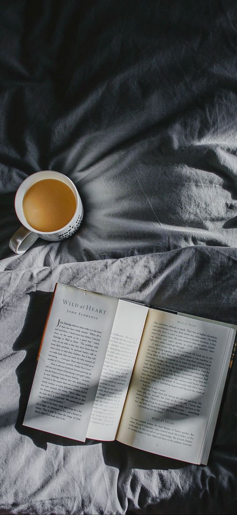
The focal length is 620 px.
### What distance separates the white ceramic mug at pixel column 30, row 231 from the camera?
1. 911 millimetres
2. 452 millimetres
1.

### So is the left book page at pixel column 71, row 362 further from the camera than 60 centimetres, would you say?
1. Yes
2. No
1.

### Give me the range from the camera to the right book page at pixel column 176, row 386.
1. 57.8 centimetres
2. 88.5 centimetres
2.

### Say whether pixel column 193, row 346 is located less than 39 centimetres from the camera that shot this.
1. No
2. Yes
1.

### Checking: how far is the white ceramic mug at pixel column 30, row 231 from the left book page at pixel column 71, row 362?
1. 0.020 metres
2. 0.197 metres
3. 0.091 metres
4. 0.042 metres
2.

